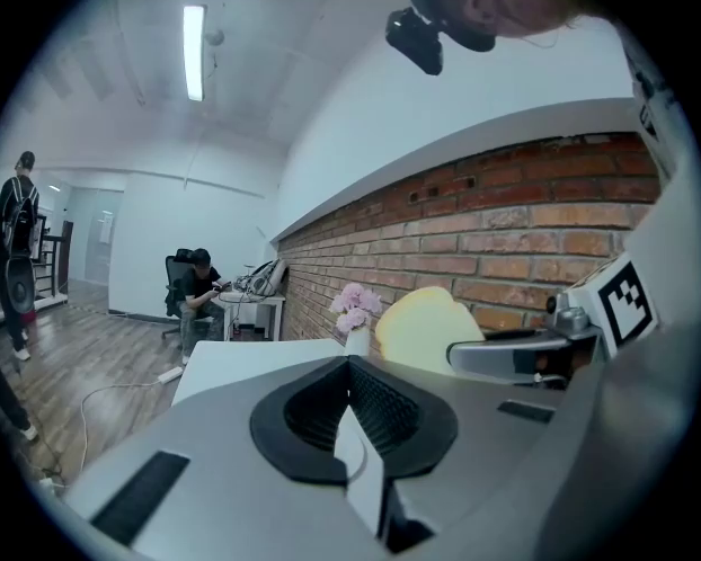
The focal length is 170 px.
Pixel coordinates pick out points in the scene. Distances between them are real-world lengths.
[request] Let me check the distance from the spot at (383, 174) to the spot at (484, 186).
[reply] 315 mm
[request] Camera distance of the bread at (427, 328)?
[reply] 167 mm
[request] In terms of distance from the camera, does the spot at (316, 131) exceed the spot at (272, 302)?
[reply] no
